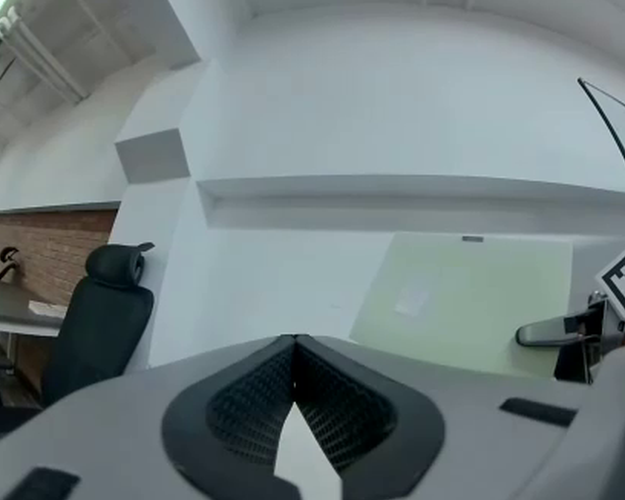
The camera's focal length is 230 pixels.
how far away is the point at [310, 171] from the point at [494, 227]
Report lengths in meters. They're about 0.776 meters apart.
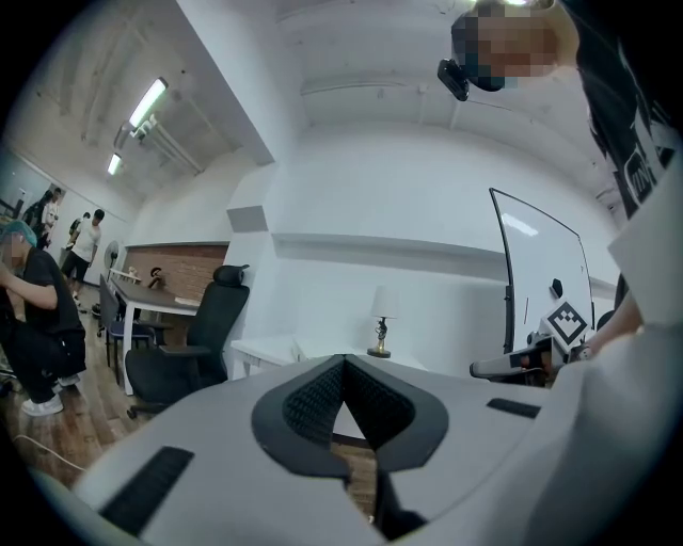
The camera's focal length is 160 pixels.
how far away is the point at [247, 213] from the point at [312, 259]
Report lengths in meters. They're about 0.659 meters apart.
